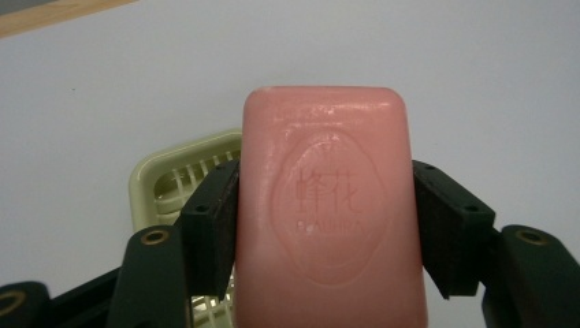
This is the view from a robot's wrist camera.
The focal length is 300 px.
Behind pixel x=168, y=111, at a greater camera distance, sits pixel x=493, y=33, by 3.9 cm.
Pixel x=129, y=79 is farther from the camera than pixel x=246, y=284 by 17.1 cm.
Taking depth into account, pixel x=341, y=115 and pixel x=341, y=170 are 1.5 cm apart.
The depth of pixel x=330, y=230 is 7.2 cm.
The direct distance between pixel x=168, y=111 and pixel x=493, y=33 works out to 29.4 cm.
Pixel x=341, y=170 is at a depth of 7.6 cm.
